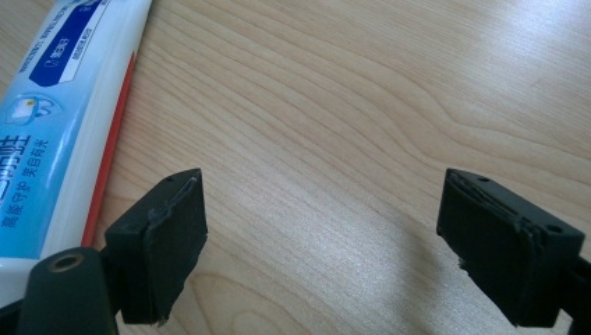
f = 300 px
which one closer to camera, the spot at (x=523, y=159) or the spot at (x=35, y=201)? the spot at (x=35, y=201)
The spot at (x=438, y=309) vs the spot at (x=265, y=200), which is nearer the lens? the spot at (x=438, y=309)
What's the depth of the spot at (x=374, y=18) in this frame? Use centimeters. roughly 17.7 cm
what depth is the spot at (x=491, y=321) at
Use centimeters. roughly 9.9 cm
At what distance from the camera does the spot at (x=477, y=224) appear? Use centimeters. roughly 7.0 cm
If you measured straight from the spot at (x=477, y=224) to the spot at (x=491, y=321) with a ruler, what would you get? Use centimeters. roughly 5.2 cm
